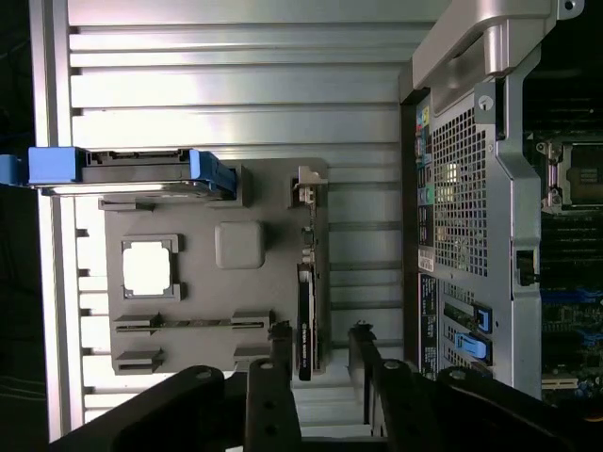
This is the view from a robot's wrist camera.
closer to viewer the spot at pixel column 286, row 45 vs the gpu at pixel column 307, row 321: The gpu at pixel column 307, row 321
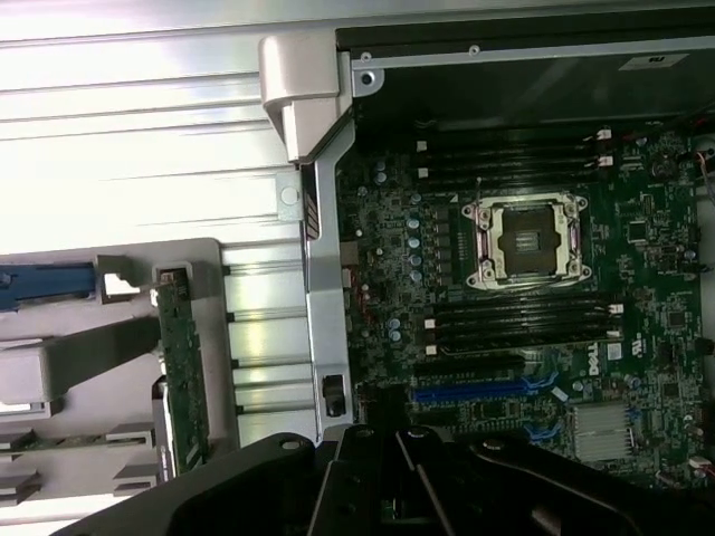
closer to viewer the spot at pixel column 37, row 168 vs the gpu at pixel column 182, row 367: The gpu at pixel column 182, row 367
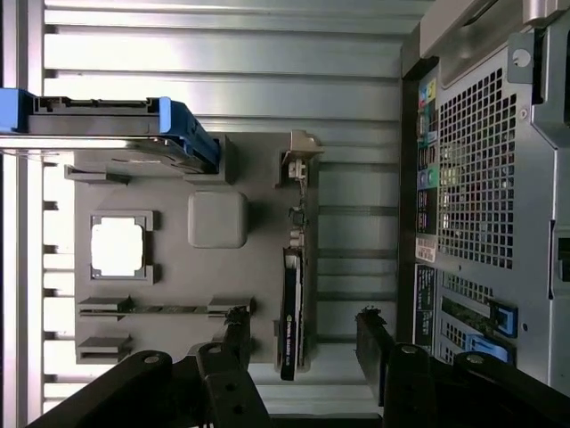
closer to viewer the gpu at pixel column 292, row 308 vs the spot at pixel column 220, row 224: The spot at pixel column 220, row 224
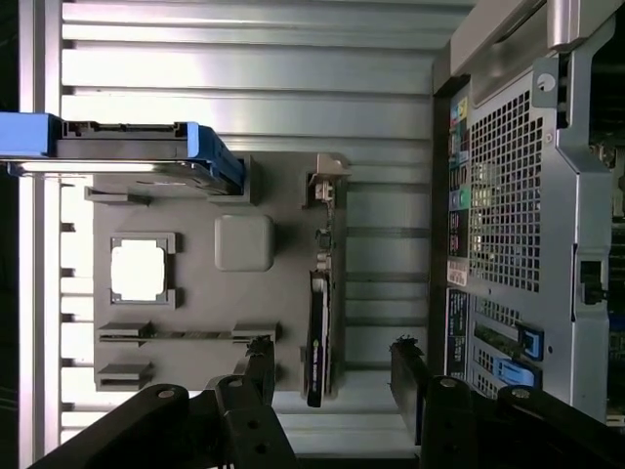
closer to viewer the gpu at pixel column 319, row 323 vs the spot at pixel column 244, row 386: The spot at pixel column 244, row 386
